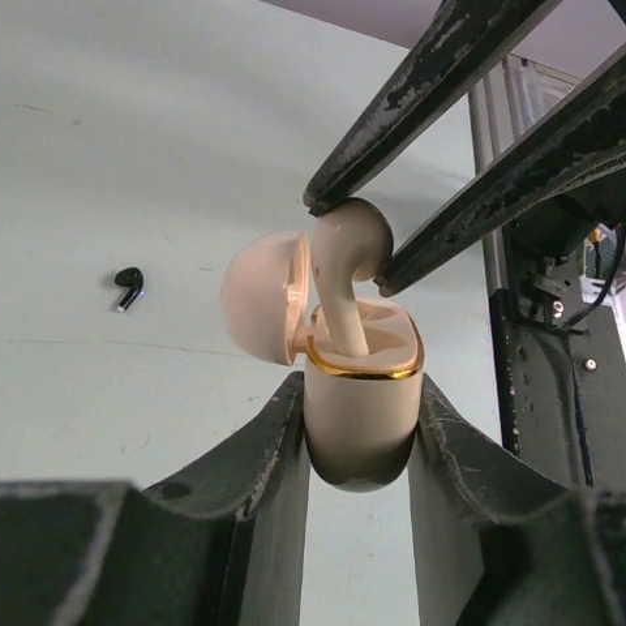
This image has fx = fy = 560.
- gap between jaw tips and the cream earbud at (352, 238), in centimetres? Roughly is fine.
= 6
